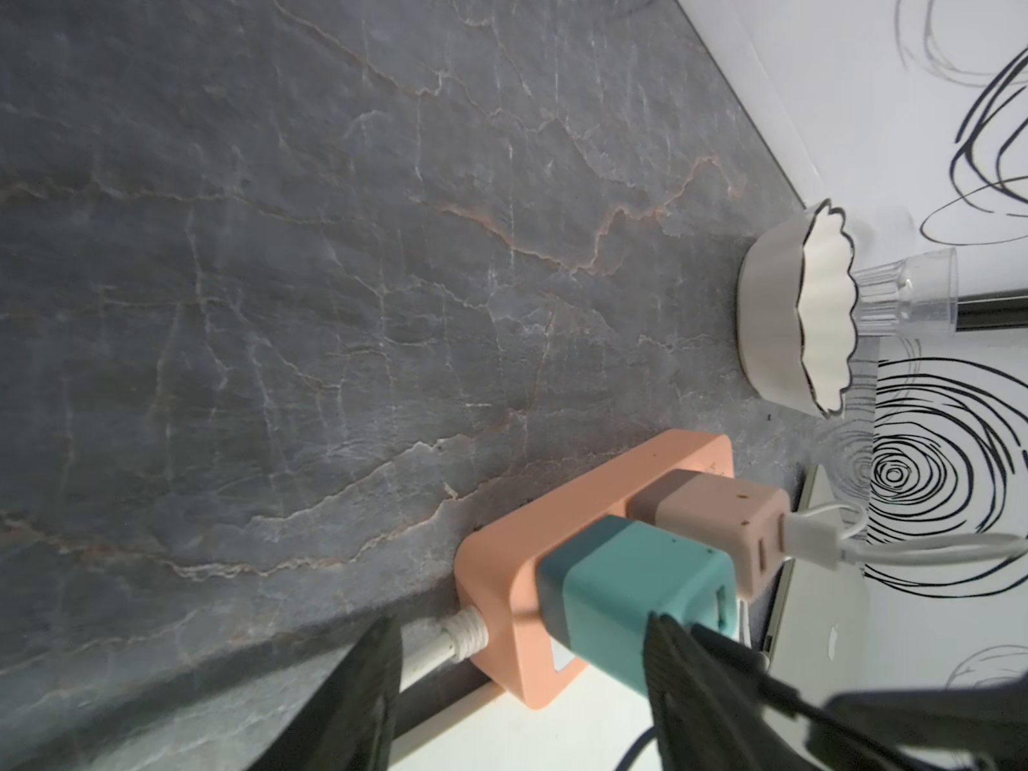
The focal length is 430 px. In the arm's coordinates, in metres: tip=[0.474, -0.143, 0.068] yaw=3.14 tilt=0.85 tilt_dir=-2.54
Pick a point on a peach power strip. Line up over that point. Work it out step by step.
Peach power strip: pixel (496, 588)
Where the gripper would land: (396, 555)
Error right in the picture: about 0.021 m
Error up in the picture: about -0.008 m
Picture right, in the arm's axes = (cos(yaw), sin(yaw)) = (cos(3.14), sin(3.14)) = (-1.000, 0.002)
Picture up, in the arm's axes = (-sin(yaw), cos(yaw)) = (-0.002, -1.000)
Move = error right * picture right + error up * picture up = 0.021 * (-1.000, 0.002) + (-0.008) * (-0.002, -1.000) = (-0.021, 0.008) m
Target = tip + move = (0.474, -0.143) + (-0.021, 0.008) = (0.453, -0.135) m
Distance to move = sqrt((-0.021)^2 + 0.008^2) = 0.022 m
Lined up before the move (within 0.02 m)? 0.022 >= 0.02, so no
